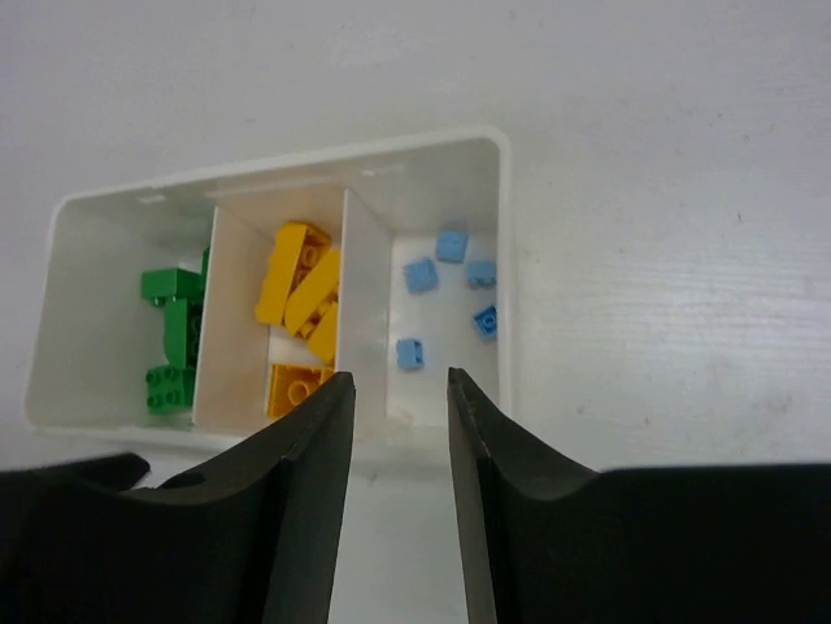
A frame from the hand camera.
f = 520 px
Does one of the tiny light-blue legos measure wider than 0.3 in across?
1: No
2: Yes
2
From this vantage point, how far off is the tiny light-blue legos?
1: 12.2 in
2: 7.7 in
1
